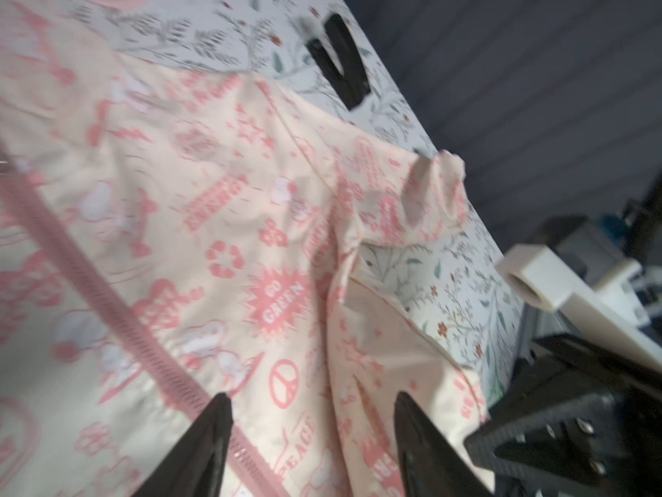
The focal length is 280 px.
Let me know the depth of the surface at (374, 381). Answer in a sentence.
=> The surface at (374, 381) appears at a camera distance of 19.1 centimeters.
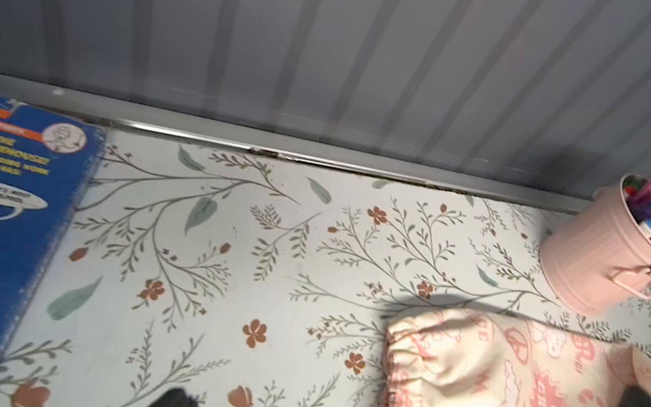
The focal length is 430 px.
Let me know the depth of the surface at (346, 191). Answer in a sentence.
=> The surface at (346, 191) appears at a camera distance of 39.9 centimeters.
